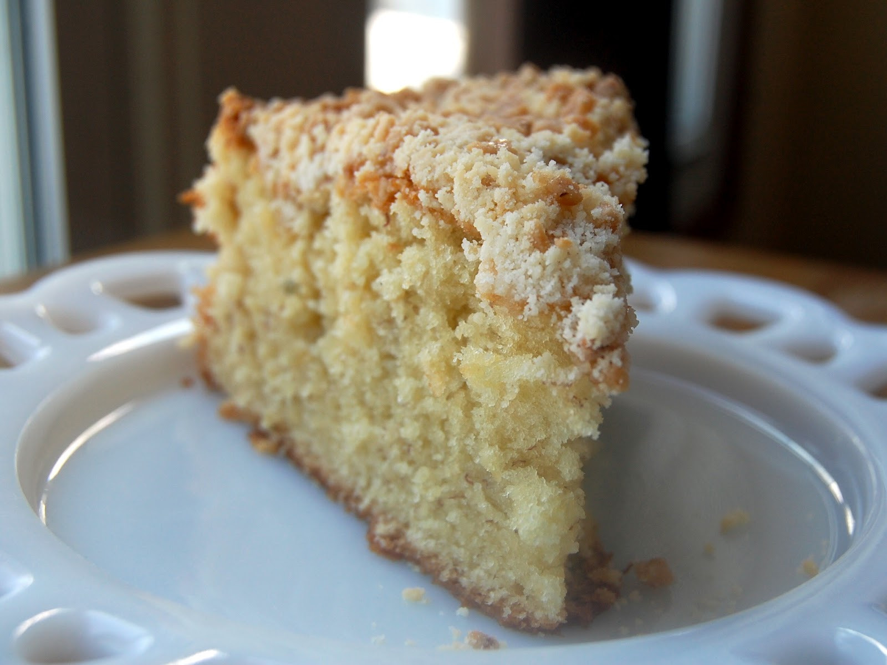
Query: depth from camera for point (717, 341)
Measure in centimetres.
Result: 22.6
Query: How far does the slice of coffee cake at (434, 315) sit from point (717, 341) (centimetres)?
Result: 6.8
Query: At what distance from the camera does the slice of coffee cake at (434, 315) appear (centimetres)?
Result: 17.8
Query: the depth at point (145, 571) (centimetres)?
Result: 17.2
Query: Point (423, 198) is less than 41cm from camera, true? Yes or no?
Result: yes
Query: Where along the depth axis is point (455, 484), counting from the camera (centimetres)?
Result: 18.0
